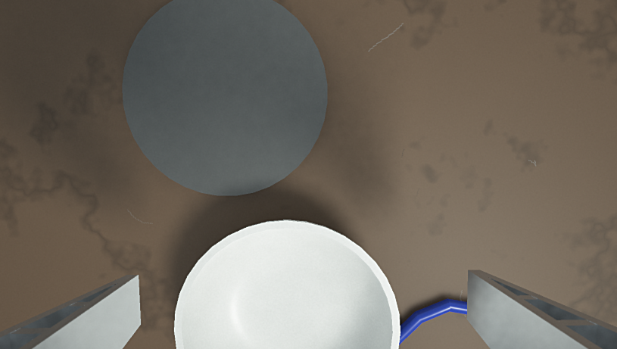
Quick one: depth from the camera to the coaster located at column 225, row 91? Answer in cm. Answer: 17.9
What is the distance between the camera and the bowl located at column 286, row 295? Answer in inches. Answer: 7.5
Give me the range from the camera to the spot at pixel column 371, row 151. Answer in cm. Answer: 18.6
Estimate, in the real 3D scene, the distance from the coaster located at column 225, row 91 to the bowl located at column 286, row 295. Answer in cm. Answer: 9.5
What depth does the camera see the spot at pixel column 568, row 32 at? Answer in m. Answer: 0.179
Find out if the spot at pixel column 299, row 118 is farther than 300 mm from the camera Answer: No.
